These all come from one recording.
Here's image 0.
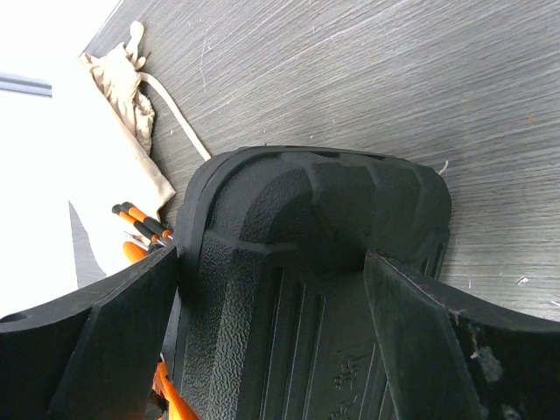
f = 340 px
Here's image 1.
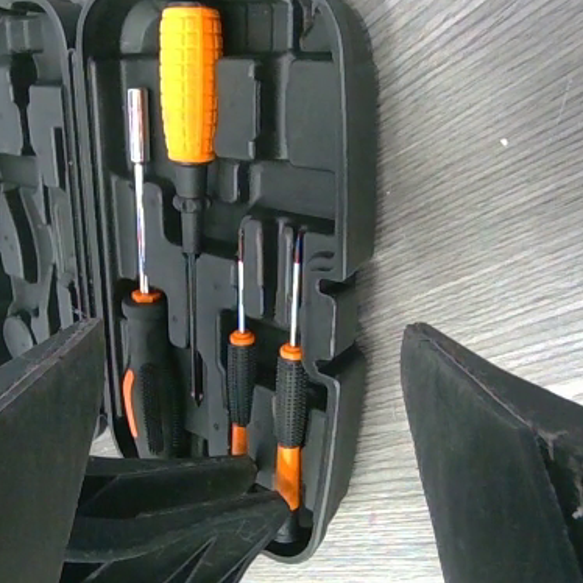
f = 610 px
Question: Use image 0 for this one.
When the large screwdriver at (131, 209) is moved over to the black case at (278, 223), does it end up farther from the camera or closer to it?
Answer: Closer

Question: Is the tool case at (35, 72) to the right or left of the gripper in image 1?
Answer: Left

